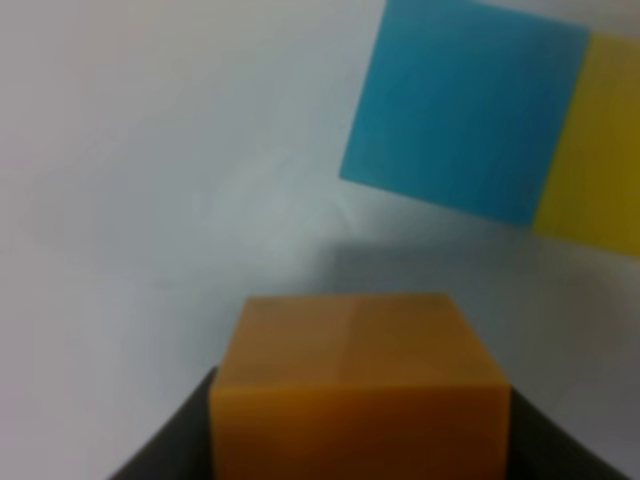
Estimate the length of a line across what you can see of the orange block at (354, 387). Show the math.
Real size ≈ 4.5 cm
Opposite edges: (212, 387), (509, 387)
Apparent size = 509 − 212 = 297 px
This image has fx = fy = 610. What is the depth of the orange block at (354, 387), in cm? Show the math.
Distance from the camera = focal length × real size / apparent size = 610 × 4.5 / 297 = 9.2 cm
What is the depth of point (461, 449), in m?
0.093
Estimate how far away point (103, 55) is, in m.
0.176
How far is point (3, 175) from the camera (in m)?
0.182
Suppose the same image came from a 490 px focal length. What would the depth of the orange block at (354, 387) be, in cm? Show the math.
Distance from the camera = focal length × real size / apparent size = 490 × 4.5 / 297 = 7.4 cm
